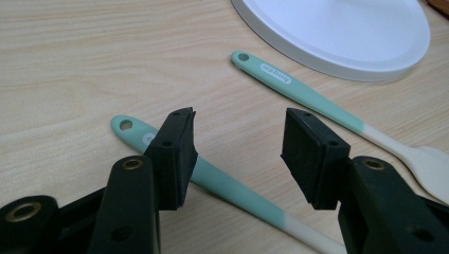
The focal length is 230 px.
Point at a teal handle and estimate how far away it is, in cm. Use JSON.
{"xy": [267, 73], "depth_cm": 16.2}
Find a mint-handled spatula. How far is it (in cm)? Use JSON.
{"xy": [426, 161], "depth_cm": 16.4}
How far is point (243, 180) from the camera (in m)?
0.132
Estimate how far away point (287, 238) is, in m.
0.122
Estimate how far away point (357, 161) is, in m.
0.074
